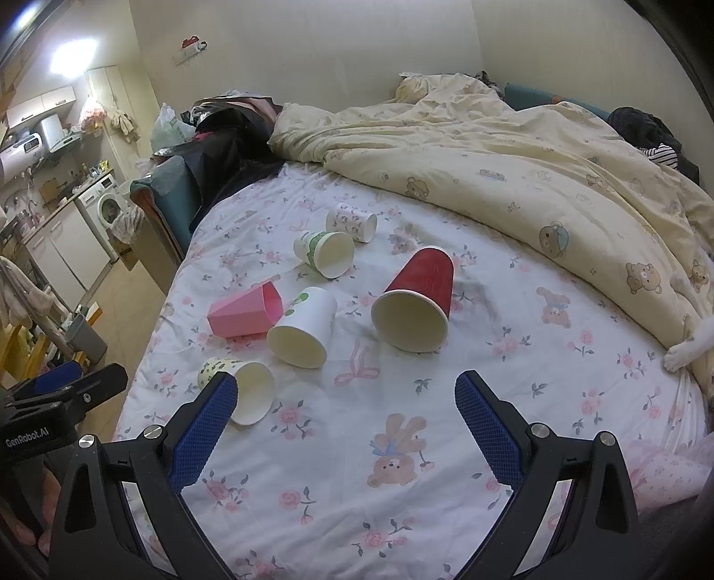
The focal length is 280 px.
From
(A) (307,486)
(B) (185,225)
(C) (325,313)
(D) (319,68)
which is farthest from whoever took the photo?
(D) (319,68)

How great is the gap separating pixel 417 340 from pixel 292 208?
0.448m

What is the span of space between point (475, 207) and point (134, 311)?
5.829 feet

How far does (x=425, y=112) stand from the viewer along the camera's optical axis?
3.028 ft

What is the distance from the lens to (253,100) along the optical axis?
1.024 meters

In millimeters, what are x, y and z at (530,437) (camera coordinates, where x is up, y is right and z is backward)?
(-43, 57, -62)

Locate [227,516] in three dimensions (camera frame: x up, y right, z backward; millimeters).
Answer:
(-215, -116, -185)

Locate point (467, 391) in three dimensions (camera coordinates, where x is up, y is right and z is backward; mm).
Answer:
(-40, 51, -102)

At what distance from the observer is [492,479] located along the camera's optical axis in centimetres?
17.7

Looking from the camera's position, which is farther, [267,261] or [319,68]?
[319,68]

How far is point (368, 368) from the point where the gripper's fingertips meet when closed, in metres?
0.178

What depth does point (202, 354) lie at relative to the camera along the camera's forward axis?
35.0 cm

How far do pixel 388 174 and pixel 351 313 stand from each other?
0.349m

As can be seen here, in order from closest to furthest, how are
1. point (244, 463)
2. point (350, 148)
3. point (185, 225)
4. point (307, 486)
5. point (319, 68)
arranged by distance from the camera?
point (307, 486) < point (244, 463) < point (185, 225) < point (350, 148) < point (319, 68)

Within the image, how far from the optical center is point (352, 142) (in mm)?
671

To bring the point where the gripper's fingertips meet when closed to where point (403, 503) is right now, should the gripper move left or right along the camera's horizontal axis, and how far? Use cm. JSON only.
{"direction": "right", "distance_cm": 4.8}

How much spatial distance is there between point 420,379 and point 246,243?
428 millimetres

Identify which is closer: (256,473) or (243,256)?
(256,473)

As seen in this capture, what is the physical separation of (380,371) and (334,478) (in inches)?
4.98

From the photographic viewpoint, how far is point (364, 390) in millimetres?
281

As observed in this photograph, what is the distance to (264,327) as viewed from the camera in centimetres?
34.0

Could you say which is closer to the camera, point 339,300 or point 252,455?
point 252,455

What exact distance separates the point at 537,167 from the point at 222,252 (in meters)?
0.698

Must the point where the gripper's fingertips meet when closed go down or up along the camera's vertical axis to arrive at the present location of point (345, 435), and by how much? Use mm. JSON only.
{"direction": "down", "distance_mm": 100}

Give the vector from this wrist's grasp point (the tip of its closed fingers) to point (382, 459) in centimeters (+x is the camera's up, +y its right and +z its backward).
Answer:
(-11.3, 3.2, -9.1)

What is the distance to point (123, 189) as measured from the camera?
71.5 centimetres

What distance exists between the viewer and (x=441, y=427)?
23.2 cm
